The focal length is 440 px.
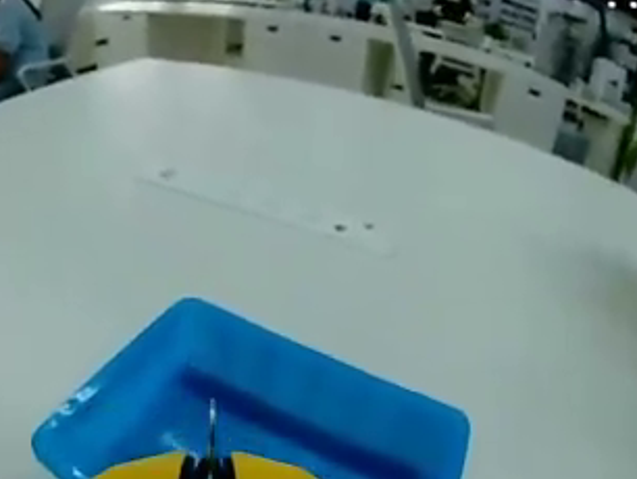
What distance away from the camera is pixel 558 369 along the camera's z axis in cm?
31.2

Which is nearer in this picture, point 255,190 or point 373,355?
point 373,355

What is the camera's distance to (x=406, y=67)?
3.341 ft

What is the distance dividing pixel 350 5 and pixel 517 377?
17.374 ft

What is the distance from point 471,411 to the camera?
268 millimetres

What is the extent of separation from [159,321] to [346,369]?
3.91 inches

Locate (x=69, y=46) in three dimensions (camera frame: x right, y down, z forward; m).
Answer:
(-1.111, -0.924, 1.676)

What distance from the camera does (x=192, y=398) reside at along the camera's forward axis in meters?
0.24

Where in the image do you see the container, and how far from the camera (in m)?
(334, 419), 0.226 m

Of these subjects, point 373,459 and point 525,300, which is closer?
point 373,459

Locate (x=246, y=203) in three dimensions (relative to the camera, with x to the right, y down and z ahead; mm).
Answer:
(-72, -36, 437)

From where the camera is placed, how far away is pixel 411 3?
4394mm

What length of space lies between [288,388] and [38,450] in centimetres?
13.1

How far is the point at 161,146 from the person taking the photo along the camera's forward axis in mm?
528

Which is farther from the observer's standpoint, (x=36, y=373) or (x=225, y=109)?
(x=225, y=109)

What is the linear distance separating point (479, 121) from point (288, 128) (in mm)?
1024

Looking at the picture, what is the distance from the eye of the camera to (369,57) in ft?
7.68

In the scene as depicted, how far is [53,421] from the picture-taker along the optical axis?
0.15 meters
